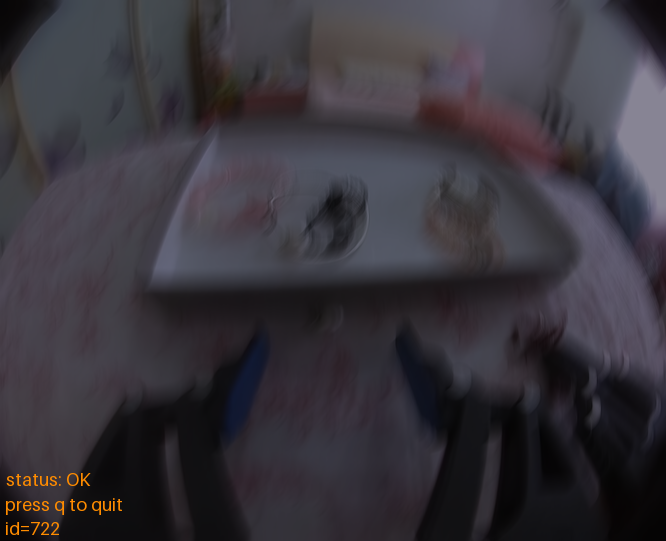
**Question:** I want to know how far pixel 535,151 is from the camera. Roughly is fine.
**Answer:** About 34 inches from the camera.

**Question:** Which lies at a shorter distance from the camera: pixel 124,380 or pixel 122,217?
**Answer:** Should be pixel 124,380.

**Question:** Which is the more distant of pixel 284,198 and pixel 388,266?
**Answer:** Pixel 284,198 is the farther one.

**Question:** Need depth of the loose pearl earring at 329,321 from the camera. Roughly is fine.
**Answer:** About 5 inches from the camera.

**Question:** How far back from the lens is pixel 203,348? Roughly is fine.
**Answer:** Pixel 203,348 sits about 5 inches away.

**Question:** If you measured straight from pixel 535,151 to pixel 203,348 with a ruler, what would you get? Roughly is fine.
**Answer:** They're about 57 inches apart.

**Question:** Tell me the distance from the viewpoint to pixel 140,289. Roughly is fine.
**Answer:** Pixel 140,289 sits about 4 inches away.

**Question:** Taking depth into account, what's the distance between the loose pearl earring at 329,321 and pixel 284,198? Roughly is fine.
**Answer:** My estimate is 4 inches.

